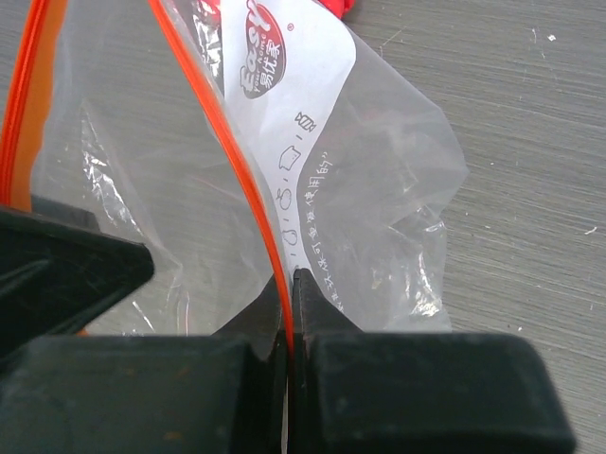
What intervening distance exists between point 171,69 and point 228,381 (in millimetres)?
451

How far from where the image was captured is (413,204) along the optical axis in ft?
1.143

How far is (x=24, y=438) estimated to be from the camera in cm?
3.0

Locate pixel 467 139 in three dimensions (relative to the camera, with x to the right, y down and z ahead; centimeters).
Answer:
(16.6, -9.0, 36.3)

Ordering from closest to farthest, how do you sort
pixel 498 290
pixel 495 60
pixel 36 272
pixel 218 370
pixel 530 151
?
1. pixel 218 370
2. pixel 36 272
3. pixel 498 290
4. pixel 530 151
5. pixel 495 60

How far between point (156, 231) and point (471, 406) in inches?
14.62

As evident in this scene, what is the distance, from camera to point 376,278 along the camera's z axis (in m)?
0.331

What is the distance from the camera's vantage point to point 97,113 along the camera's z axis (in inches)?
16.29

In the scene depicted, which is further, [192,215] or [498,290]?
[192,215]

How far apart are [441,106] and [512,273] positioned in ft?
0.582

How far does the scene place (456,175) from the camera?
353 millimetres

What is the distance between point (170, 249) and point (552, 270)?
348 millimetres

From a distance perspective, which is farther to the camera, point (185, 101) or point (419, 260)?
point (185, 101)

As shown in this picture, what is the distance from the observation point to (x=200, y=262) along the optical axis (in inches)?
13.96

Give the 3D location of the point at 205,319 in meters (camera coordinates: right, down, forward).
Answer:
(-0.084, 0.080, 0.339)

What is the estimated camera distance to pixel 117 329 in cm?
34.3

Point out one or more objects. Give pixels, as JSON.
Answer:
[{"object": "clear zip-top bag", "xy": [379, 189]}]

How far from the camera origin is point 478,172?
0.352m
